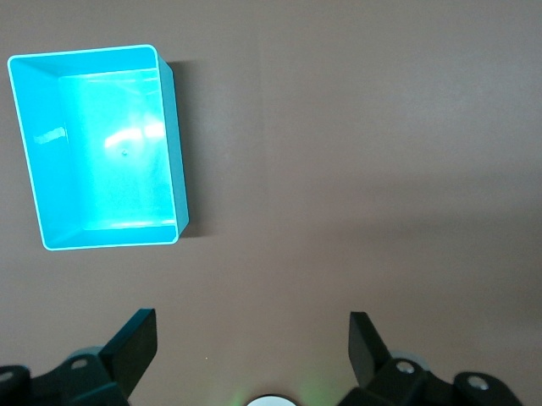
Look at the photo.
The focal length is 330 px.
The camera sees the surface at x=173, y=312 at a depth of 69.4cm.
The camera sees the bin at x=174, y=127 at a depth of 60.1cm.
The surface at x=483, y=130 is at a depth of 61.3cm.
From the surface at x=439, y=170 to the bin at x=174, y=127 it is 50.7cm.
